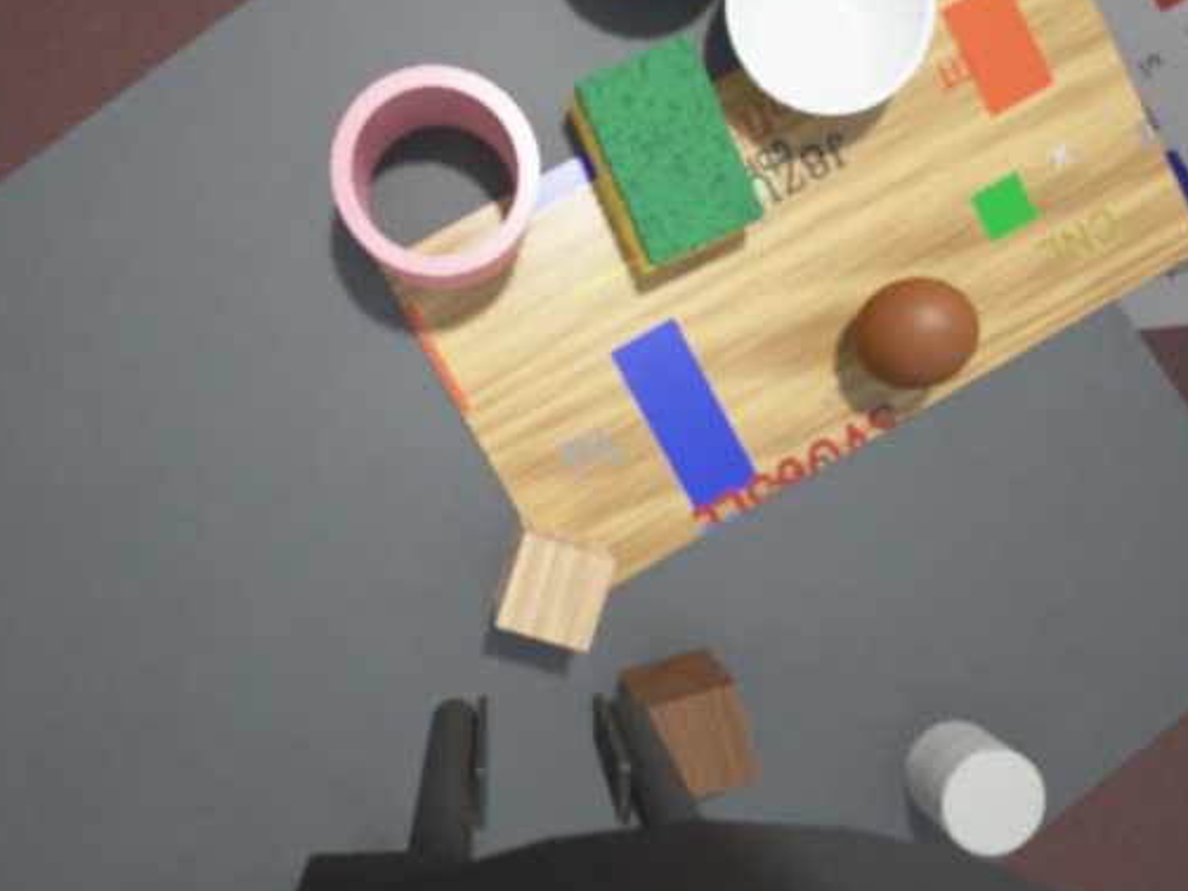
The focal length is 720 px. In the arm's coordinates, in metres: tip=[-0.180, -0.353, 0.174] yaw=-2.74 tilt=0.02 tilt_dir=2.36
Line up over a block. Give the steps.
Block: pixel (553, 584)
Where the gripper would land: (504, 511)
Gap right in the picture ≈ 0.022 m
Gap up in the picture ≈ -0.027 m
Picture right, in the arm's axes = (cos(yaw), sin(yaw)) = (cos(-2.74), sin(-2.74)) = (-0.920, -0.391)
Picture up, in the arm's axes = (-sin(yaw), cos(yaw)) = (0.391, -0.920)
Move = gap right * picture right + gap up * picture up = 0.022 * (-0.920, -0.391) + (-0.027) * (0.391, -0.920) = (-0.031, 0.016) m
Target = tip + move = (-0.180, -0.353) + (-0.031, 0.016) = (-0.211, -0.337) m
Distance to move = sqrt((-0.031)^2 + 0.016^2) = 0.035 m
Lined up already (within 0.02 m)? 0.035 >= 0.02, so no
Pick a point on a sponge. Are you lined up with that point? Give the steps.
Sponge: pixel (664, 152)
Where the gripper would land: (504, 511)
Gap right in the picture ≈ 0.076 m
Gap up in the picture ≈ 0.181 m
Picture right, in the arm's axes = (cos(yaw), sin(yaw)) = (cos(-2.74), sin(-2.74)) = (-0.920, -0.391)
Picture up, in the arm's axes = (-sin(yaw), cos(yaw)) = (0.391, -0.920)
Move = gap right * picture right + gap up * picture up = 0.076 * (-0.920, -0.391) + 0.181 * (0.391, -0.920) = (0.001, -0.196) m
Target = tip + move = (-0.180, -0.353) + (0.001, -0.196) = (-0.179, -0.549) m
Distance to move = sqrt(0.001^2 + (-0.196)^2) = 0.196 m
Lined up (within 0.02 m)? 0.196 >= 0.02, so no
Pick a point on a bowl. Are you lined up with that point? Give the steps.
Bowl: pixel (830, 3)
Where the gripper would land: (504, 511)
Gap right in the picture ≈ 0.168 m
Gap up in the picture ≈ 0.267 m
Picture right, in the arm's axes = (cos(yaw), sin(yaw)) = (cos(-2.74), sin(-2.74)) = (-0.920, -0.391)
Picture up, in the arm's axes = (-sin(yaw), cos(yaw)) = (0.391, -0.920)
Move = gap right * picture right + gap up * picture up = 0.168 * (-0.920, -0.391) + 0.267 * (0.391, -0.920) = (-0.050, -0.311) m
Target = tip + move = (-0.180, -0.353) + (-0.050, -0.311) = (-0.230, -0.664) m
Distance to move = sqrt((-0.050)^2 + (-0.311)^2) = 0.315 m
Lined up (within 0.02 m)? 0.315 >= 0.02, so no
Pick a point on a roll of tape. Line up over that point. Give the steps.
Roll of tape: pixel (421, 109)
Where the gripper would land: (504, 511)
Gap right in the picture ≈ -0.042 m
Gap up in the picture ≈ 0.198 m
Picture right, in the arm's axes = (cos(yaw), sin(yaw)) = (cos(-2.74), sin(-2.74)) = (-0.920, -0.391)
Picture up, in the arm's axes = (-sin(yaw), cos(yaw)) = (0.391, -0.920)
Move = gap right * picture right + gap up * picture up = -0.042 * (-0.920, -0.391) + 0.198 * (0.391, -0.920) = (0.116, -0.166) m
Target = tip + move = (-0.180, -0.353) + (0.116, -0.166) = (-0.064, -0.519) m
Distance to move = sqrt(0.116^2 + (-0.166)^2) = 0.203 m
Lined up already (within 0.02 m)? 0.203 >= 0.02, so no
